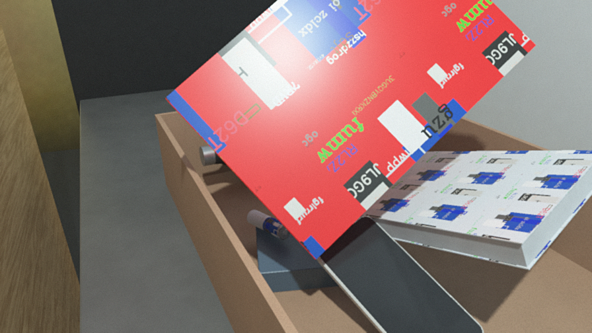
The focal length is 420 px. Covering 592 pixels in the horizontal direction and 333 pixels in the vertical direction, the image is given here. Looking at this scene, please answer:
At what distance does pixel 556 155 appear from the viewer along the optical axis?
40.6 cm

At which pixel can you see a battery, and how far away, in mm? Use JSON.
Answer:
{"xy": [267, 224], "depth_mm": 486}

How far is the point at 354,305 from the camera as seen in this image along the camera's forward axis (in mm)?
436

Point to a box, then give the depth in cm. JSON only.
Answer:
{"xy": [343, 99], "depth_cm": 38.9}

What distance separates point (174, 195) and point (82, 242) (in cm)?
13.4

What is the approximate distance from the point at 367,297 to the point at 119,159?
565 millimetres

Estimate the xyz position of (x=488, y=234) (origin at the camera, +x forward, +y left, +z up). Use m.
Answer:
(0.332, -0.153, -0.054)

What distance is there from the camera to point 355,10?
39.9 cm

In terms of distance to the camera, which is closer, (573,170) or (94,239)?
(573,170)

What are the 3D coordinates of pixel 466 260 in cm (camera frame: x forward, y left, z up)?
(50.0, -20.4, -11.2)

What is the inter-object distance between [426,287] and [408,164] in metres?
0.118

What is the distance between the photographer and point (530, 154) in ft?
1.408

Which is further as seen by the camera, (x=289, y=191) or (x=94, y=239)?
(x=94, y=239)

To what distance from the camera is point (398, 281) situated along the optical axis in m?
0.397

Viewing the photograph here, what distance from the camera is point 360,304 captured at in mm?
382

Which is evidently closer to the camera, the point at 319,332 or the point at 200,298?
the point at 319,332

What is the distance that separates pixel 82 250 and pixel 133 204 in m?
0.113

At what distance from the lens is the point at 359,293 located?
38.8 cm

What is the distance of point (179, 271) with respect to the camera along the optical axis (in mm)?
489
